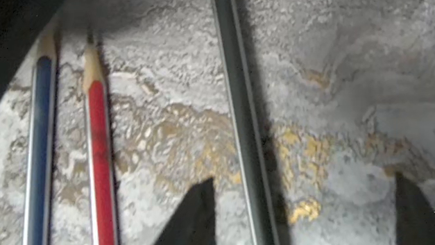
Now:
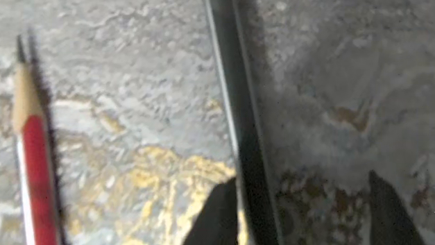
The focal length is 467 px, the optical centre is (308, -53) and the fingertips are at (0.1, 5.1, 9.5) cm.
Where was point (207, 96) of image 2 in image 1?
[215, 64]
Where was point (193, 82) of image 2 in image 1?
[205, 55]
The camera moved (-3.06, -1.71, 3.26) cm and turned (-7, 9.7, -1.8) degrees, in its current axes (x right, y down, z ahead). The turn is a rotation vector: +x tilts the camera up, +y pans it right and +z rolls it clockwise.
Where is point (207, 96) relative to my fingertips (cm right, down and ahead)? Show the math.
Match in image 1: (215, 64)
Lens distortion: small
Corrected for the turn = (215, 64) rotated by (7, -9.7, 1.8) degrees = (129, 5)
Shift in y = 5 − 96 = -91 px
Pixels from centre = 5 − (-53) = 58 px
Depth = (focal length × move down − pixels from centre × move ahead) / shift = (467 × (-1.71) − 58 × 3.26) / (-91) = (-798.57 − 189.08) / (-91) = -987.65 / (-91) = 10.9 cm
Right of the camera ≈ -2.3 cm
Down from the camera ≈ 3.2 cm
From the fingertips = (right, down, depth) − fingertips = (-2.3, 3.2, 10.9) − (0.1, 5.1, 9.5) = (-2.4, -1.9, 1.4) cm
Between the fingers? no
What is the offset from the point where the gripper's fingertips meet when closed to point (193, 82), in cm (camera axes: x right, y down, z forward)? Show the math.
Match in image 1: (205, 55)
Lens distortion: small
Corrected for the turn = (205, 55) rotated by (7, -9.7, 1.8) degrees = (118, -4)
Shift in y = -4 − 82 = -86 px
Pixels from centre = -4 − (-53) = 49 px
Depth = (focal length × move down − pixels from centre × move ahead) / shift = (467 × (-1.71) − 49 × 3.26) / (-86) = (-798.57 − 159.74) / (-86) = -958.31 / (-86) = 11.1 cm
Right of the camera ≈ -2.8 cm
Down from the camera ≈ 3.0 cm
From the fingertips = (right, down, depth) − fingertips = (-2.8, 3.0, 11.1) − (0.1, 5.1, 9.5) = (-2.9, -2.1, 1.6) cm
Between the fingers? no
